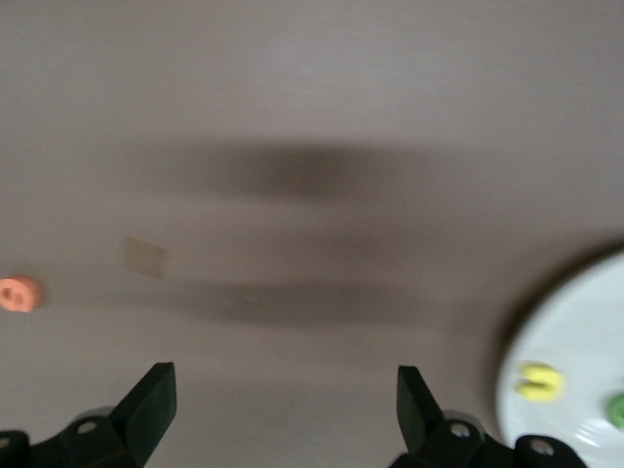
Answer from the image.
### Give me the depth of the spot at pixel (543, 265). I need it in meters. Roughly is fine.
0.23 meters

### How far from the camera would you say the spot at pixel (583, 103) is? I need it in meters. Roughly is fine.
0.20 meters

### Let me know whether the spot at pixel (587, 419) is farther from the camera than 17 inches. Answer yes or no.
no

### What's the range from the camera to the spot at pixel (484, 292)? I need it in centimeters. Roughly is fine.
24 centimeters

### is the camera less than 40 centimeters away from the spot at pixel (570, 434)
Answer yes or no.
yes

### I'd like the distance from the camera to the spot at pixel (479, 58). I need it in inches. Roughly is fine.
8 inches

